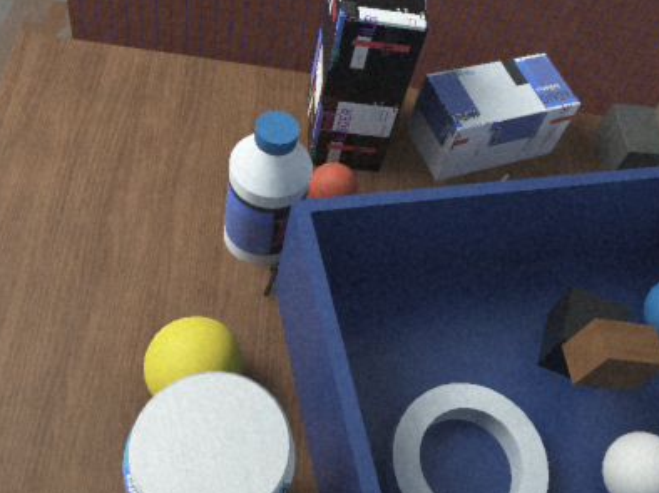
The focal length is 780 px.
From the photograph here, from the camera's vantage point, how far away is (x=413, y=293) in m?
0.643

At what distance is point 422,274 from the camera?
64.9cm

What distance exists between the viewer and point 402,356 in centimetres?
61.1

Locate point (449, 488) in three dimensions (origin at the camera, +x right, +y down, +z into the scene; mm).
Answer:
(86, 173, 561)

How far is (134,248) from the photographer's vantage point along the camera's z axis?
2.064 ft

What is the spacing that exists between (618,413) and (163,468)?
1.243ft

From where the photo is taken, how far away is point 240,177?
560mm

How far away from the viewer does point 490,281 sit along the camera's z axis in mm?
661

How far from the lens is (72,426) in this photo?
21.63 inches

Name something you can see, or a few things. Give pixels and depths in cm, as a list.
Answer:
- block (629, 139): 71.5 cm
- box (365, 50): 58.1 cm
- bottle (265, 188): 55.5 cm

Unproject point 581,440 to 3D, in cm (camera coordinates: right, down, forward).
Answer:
(19.4, 14.9, 59.6)

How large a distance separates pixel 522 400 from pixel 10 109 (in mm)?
490

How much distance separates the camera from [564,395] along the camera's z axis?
2.015 ft
